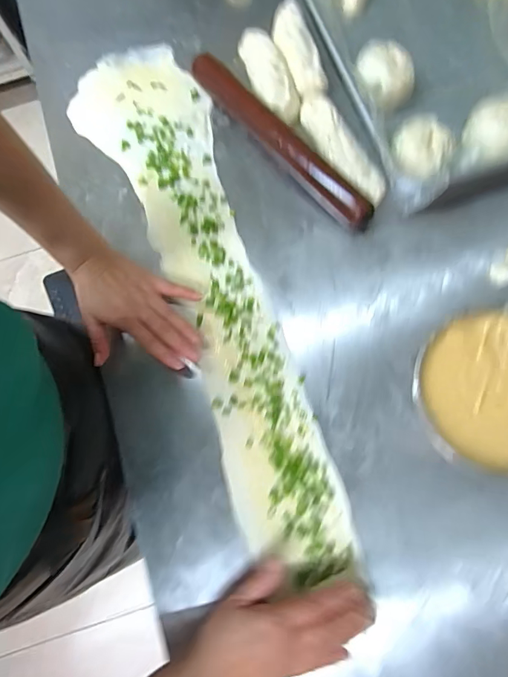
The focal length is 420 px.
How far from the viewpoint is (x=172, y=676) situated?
1.193 feet

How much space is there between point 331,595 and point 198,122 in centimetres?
59.0

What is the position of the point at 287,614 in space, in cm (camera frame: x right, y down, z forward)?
(3.1, 25.4, 38.8)

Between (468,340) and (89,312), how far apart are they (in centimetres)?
40.8

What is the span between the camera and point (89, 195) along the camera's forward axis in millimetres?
564

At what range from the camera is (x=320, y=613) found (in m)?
0.387

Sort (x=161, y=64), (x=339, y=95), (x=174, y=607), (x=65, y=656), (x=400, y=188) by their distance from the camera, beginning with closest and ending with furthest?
(x=174, y=607) → (x=400, y=188) → (x=339, y=95) → (x=161, y=64) → (x=65, y=656)

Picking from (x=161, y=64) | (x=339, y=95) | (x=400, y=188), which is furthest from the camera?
(x=161, y=64)

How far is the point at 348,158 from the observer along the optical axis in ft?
1.754

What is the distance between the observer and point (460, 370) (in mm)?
425

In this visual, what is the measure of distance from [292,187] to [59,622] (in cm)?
128.5

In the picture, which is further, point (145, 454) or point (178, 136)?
point (178, 136)

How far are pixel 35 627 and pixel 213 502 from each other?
42.33 inches

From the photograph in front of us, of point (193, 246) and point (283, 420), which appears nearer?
point (283, 420)

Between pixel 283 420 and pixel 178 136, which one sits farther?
pixel 178 136

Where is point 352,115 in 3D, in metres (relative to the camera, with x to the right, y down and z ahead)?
(0.126, -0.286, 0.541)

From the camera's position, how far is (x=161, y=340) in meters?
0.467

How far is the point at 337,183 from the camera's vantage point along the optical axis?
520mm

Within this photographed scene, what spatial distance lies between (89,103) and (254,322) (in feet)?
1.319

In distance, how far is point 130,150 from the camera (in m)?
0.575

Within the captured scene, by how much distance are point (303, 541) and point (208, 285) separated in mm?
309

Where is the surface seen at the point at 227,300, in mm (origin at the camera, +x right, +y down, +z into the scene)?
(-33, -46, 510)

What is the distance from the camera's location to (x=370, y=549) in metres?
0.443
